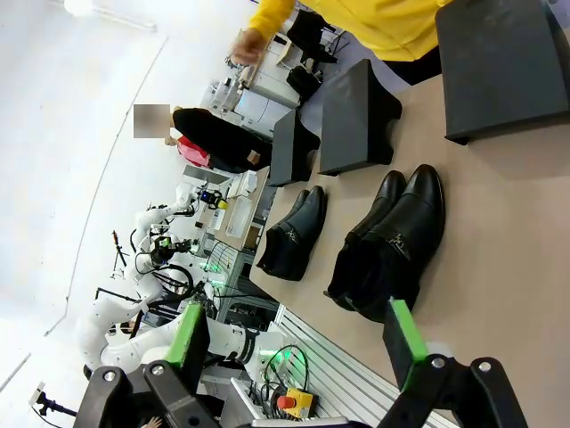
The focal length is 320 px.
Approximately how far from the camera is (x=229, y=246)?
2.362m

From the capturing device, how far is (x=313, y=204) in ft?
2.825

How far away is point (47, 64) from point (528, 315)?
5.818 meters

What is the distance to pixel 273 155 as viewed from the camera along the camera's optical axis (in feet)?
3.847

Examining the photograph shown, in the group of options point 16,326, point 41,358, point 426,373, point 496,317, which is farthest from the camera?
point 16,326

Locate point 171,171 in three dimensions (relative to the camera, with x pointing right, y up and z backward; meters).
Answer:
(-1.824, 0.777, -4.893)

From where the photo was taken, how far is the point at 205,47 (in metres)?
4.687

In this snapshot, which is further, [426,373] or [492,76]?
[492,76]

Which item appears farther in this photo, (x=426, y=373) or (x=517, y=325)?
(x=517, y=325)

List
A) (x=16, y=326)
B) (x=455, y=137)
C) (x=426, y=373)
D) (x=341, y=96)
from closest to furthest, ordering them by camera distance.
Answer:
(x=426, y=373)
(x=455, y=137)
(x=341, y=96)
(x=16, y=326)

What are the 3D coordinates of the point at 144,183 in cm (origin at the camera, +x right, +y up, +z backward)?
(-222.2, 58.5, -473.4)

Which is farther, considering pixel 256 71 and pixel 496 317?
pixel 256 71

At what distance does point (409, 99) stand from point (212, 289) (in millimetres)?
1828

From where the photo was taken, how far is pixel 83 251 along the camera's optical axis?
14.420 feet

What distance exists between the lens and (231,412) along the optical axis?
3.748 ft

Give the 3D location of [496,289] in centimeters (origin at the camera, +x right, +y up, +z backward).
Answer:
(27.0, -8.8, -34.6)

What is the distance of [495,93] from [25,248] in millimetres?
5564

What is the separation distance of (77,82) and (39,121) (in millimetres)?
840

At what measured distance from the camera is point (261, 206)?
2.103 m

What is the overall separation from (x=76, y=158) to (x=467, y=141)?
511.4 centimetres

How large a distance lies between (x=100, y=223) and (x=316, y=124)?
3582mm

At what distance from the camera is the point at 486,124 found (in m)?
0.364

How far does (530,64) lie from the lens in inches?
11.27
